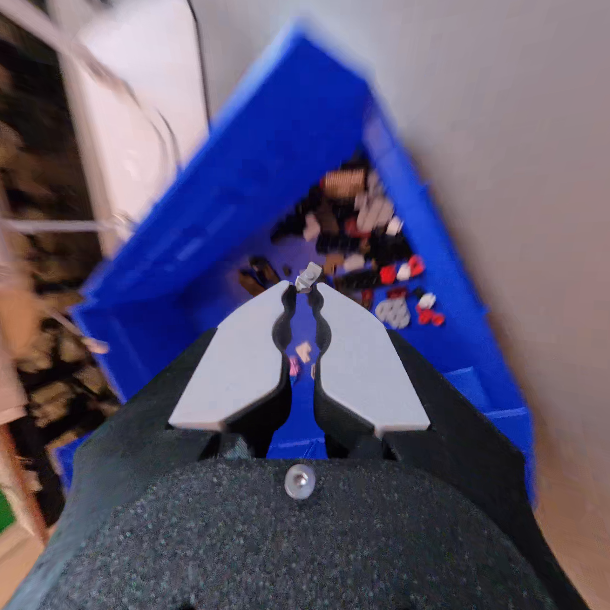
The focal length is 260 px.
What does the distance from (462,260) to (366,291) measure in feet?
0.231

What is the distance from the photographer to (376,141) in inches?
5.50

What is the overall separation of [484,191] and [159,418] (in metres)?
0.209

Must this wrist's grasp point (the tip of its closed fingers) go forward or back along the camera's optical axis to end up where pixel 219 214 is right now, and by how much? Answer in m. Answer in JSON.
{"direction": "forward", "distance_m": 0.045}

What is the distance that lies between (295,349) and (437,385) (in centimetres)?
19.5

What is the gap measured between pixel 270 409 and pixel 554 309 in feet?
0.651

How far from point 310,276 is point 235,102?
0.276 ft

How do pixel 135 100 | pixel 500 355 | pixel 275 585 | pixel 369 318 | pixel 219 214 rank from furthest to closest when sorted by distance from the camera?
pixel 135 100 → pixel 219 214 → pixel 500 355 → pixel 369 318 → pixel 275 585

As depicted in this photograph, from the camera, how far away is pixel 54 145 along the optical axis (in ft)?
4.754

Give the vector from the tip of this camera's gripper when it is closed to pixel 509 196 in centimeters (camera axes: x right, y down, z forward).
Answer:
(12.9, -5.9, 1.7)

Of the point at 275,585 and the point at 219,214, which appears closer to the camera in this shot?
the point at 275,585

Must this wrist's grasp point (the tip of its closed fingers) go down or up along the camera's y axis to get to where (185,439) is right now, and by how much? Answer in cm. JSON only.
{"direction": "down", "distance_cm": 4.1}

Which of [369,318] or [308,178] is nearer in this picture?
[369,318]

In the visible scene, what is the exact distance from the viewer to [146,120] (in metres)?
0.254

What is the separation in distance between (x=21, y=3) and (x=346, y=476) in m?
0.345

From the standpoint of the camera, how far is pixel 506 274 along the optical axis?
172mm

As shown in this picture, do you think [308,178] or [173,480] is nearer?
[173,480]

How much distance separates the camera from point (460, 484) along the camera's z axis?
0.052m

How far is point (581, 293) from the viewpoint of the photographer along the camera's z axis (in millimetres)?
158

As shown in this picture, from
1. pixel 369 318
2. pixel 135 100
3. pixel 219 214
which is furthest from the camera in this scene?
pixel 135 100

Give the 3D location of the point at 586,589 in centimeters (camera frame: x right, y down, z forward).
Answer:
(22.1, 22.3, 20.1)

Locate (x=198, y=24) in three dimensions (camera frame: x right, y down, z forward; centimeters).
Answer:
(-8.9, -23.5, 21.4)

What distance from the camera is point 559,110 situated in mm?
141

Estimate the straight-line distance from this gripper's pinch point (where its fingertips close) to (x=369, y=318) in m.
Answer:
0.053

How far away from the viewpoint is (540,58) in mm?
139

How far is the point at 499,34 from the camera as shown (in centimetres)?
14.3

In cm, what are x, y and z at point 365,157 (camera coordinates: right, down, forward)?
(4.3, -10.5, 18.2)
